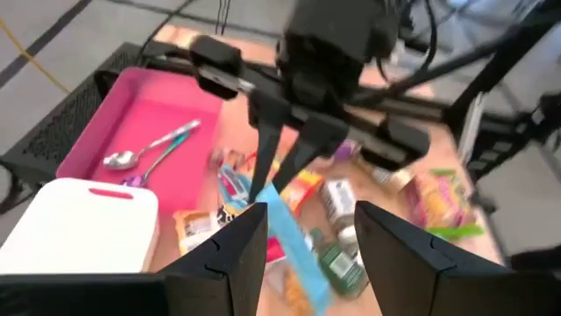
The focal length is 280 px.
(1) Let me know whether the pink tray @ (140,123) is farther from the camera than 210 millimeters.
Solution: Yep
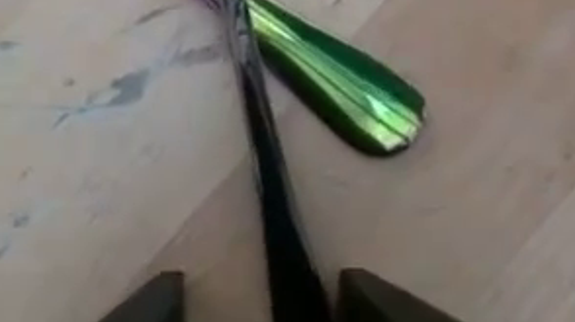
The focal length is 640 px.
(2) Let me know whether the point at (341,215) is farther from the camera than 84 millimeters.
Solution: Yep
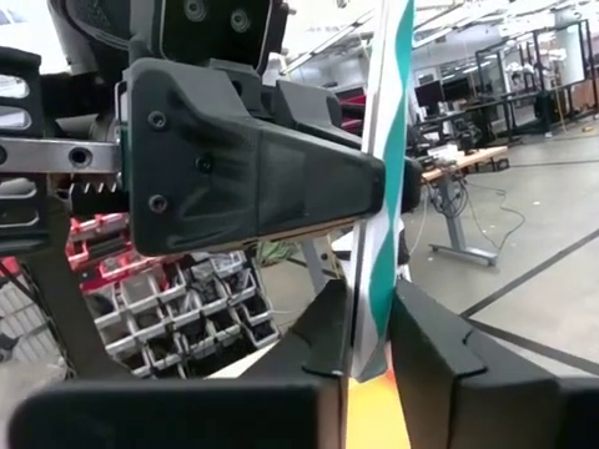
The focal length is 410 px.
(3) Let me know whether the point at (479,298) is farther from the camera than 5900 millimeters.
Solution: Nope
